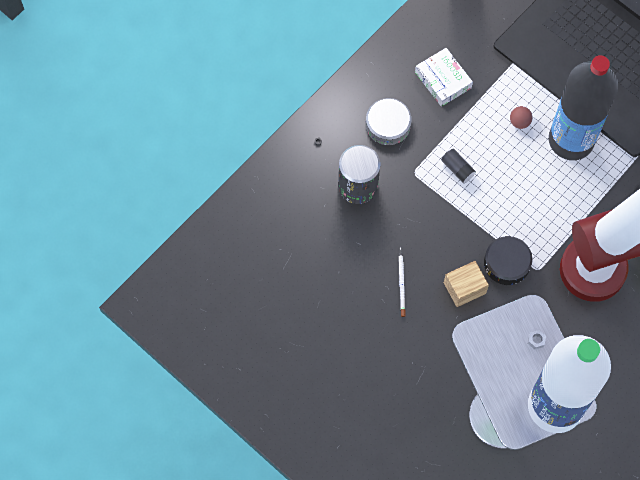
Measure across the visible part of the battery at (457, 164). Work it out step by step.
True size ≈ 6.6 cm
Edge pixels: (446, 153), (470, 178)
Apparent size = sqrt((470 - 446)^2 + (178 - 153)^2) = 35 px
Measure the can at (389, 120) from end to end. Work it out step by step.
True size ≈ 8.9 cm
Edge pixels: (389, 98), (389, 144)
Apparent size = 144 - 98 = 46 px
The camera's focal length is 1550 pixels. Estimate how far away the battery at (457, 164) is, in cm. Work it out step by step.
Depth = focal length * true size / apparent size = 1550 * 6.6 / 35 = 292.3 cm
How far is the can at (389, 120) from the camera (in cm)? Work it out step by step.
Depth = focal length * true size / apparent size = 1550 * 8.9 / 46 = 299.9 cm
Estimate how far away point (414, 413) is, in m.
2.74
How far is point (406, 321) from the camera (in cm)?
279.7
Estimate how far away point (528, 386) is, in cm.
244.9
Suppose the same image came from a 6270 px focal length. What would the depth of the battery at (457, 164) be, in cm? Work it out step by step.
Depth = focal length * true size / apparent size = 6270 * 6.6 / 35 = 1182.3 cm
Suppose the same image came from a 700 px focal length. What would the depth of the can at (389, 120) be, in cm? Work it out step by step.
Depth = focal length * true size / apparent size = 700 * 8.9 / 46 = 135.4 cm
